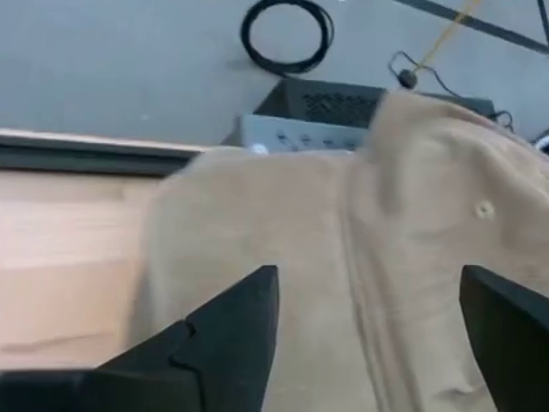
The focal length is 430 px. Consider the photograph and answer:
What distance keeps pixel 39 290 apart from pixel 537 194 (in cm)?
32.1

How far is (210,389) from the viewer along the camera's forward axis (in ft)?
0.208

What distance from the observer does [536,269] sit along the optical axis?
19.5 centimetres

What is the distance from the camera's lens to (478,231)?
20.5 centimetres

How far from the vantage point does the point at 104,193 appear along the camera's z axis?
1.131 ft

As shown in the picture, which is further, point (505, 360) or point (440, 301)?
point (440, 301)

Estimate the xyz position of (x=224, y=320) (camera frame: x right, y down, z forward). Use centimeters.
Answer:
(-0.8, 2.0, 7.5)

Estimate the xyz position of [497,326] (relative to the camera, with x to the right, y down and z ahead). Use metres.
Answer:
(0.046, 0.025, 0.082)

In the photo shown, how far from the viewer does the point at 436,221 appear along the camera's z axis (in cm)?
20.8

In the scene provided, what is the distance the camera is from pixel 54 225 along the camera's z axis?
0.327m

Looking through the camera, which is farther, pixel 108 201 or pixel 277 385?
pixel 108 201

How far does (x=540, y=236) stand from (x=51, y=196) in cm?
32.3

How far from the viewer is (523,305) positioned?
0.075 meters

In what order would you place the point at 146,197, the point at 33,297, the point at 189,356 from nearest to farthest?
the point at 189,356 < the point at 33,297 < the point at 146,197

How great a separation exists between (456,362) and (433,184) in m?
0.088

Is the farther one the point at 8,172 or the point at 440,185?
the point at 8,172

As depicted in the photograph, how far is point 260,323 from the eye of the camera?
8.6 cm

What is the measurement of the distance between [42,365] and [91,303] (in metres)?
0.047

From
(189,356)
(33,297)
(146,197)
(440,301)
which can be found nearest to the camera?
(189,356)

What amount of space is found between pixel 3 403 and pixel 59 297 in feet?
1.019

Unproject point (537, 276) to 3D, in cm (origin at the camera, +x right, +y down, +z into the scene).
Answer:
(13.0, 3.5, 19.5)

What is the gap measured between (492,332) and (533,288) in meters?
0.139

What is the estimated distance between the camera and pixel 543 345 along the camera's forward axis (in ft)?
0.217
